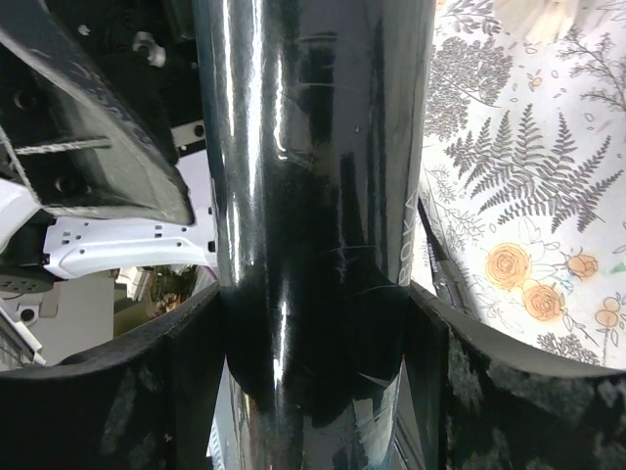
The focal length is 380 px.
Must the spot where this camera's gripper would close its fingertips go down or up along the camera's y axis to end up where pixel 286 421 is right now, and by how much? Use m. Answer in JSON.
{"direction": "down", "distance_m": 0.034}

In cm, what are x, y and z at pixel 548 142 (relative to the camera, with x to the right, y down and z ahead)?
(18.8, -7.9, 30.9)

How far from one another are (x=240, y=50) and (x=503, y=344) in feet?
0.286

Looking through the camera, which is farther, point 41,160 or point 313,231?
point 41,160

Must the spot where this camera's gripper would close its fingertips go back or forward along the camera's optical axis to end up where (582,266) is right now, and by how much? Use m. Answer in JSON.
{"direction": "forward", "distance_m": 0.127}

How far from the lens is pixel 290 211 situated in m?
0.093

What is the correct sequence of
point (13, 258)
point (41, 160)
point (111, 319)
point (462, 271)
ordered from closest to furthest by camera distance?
1. point (41, 160)
2. point (462, 271)
3. point (13, 258)
4. point (111, 319)

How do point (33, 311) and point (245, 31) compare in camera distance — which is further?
point (33, 311)

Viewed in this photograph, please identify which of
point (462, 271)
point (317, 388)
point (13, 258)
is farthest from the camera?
point (13, 258)

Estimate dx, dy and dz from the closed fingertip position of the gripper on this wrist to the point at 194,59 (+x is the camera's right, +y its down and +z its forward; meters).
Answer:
(-0.058, -0.107, 0.036)

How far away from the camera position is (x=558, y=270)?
0.947ft

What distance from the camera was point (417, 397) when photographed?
11.7 cm

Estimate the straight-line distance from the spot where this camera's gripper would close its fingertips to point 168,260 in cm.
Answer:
35.9

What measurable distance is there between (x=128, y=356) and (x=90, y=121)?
3.25 inches

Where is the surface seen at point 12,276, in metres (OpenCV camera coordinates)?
(-0.329, 0.040, 0.408)

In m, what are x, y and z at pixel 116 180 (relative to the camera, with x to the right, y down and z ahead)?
(-0.067, -0.020, 0.128)

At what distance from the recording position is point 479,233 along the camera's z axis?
1.137ft

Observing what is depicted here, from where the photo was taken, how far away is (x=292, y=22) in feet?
0.262

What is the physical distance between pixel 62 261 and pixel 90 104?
15.44 inches

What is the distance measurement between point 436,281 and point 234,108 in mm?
299

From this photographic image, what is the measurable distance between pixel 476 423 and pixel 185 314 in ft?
0.244

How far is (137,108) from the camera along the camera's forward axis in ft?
0.524

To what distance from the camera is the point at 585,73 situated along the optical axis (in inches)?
11.59

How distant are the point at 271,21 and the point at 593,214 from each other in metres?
0.288

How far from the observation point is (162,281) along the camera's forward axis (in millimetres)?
973

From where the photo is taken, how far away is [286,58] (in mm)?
82

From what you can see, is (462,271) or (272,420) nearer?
(272,420)
